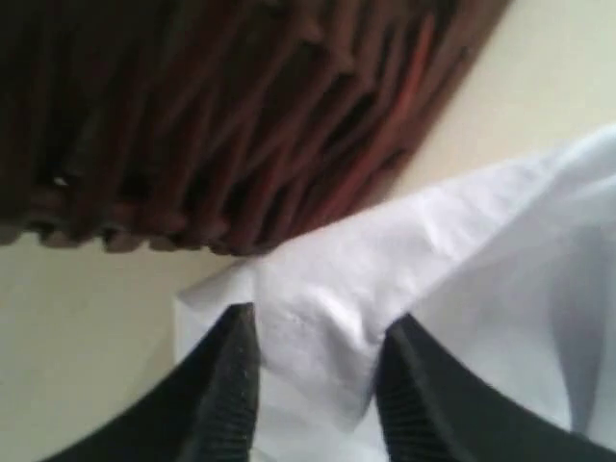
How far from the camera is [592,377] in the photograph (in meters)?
0.125

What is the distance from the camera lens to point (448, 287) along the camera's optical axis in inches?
5.51

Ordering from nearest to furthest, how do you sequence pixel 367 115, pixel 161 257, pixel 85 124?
pixel 85 124
pixel 367 115
pixel 161 257

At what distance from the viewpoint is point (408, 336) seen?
98mm

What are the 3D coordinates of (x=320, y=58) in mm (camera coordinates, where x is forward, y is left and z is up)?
(96, -3, 30)

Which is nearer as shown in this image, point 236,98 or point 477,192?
point 236,98

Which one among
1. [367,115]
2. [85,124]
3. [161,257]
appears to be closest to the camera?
[85,124]

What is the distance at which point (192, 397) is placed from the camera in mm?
79

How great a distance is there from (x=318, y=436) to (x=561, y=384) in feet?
0.248

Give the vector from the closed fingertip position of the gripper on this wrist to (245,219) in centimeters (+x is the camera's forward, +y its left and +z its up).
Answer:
(-0.5, 1.6, 2.9)

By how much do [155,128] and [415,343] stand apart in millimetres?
64

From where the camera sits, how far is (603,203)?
0.129 meters

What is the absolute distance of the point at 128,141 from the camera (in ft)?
0.255

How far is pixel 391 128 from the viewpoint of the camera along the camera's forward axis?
134mm

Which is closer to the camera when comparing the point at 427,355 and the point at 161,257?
the point at 427,355

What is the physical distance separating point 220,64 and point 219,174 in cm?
2.6

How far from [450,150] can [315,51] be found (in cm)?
8.2

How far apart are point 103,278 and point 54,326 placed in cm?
3.9

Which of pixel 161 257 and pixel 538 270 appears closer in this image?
pixel 538 270

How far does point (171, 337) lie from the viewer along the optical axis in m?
0.199

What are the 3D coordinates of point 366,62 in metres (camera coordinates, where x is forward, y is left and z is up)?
(0.107, -0.014, 0.033)

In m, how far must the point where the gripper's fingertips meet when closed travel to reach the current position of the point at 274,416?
0.057

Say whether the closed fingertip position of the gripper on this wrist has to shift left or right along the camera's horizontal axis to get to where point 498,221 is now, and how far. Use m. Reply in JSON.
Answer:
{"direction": "right", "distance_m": 0.054}

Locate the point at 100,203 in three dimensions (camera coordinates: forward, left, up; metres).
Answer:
(0.082, 0.035, 0.001)

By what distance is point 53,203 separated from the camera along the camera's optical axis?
7.7 cm

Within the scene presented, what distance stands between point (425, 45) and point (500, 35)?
0.166ft

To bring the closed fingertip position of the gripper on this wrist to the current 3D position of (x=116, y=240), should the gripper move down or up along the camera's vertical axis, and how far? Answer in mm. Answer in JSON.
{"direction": "up", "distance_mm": 26}
